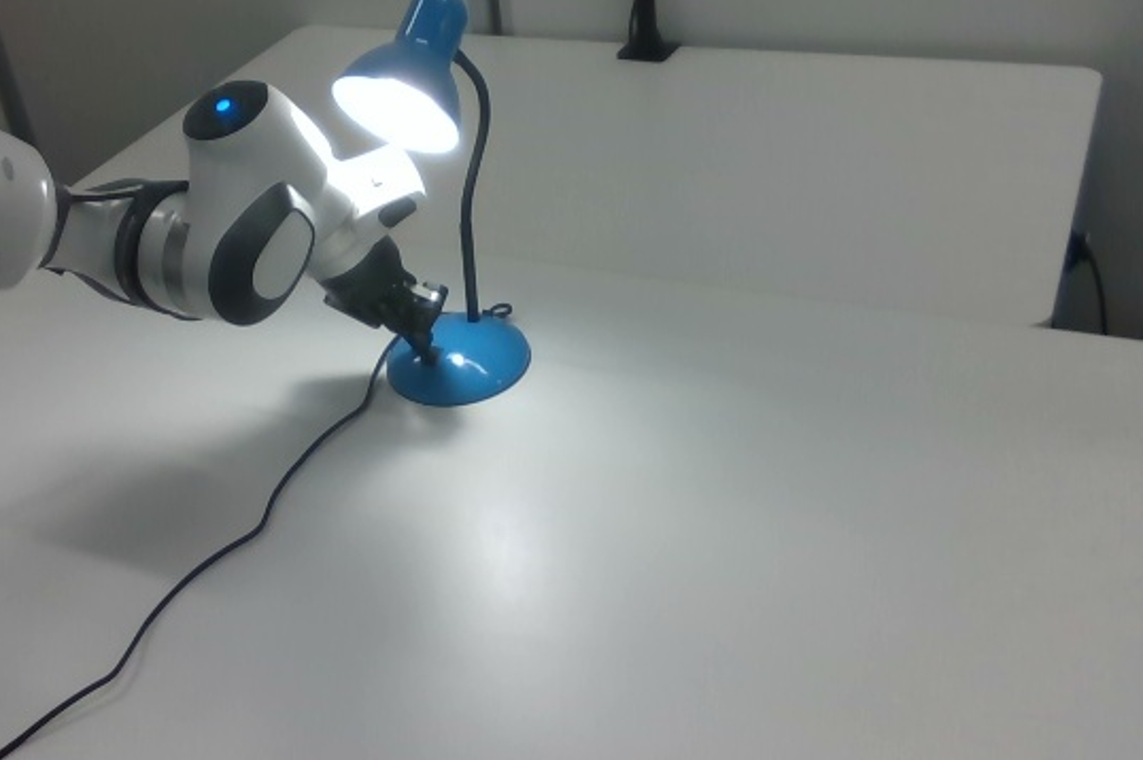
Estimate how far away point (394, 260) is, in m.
1.115
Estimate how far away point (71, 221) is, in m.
0.953
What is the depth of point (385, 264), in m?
1.104
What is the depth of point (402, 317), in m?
1.170
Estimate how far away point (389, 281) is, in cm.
111.3
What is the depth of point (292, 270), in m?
0.978
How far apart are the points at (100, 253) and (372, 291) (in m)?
0.235
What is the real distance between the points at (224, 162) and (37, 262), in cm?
19.0
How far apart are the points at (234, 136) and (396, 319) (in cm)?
28.3
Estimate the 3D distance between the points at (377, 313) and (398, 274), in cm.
6.6
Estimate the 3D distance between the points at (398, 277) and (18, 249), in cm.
40.7
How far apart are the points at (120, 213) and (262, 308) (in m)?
0.136
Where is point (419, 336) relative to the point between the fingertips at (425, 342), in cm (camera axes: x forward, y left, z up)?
-2.8, 0.5, 0.7
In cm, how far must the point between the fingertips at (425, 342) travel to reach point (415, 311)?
5.3
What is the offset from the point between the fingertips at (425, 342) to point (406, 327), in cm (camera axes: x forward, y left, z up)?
-5.0, 1.6, 1.5
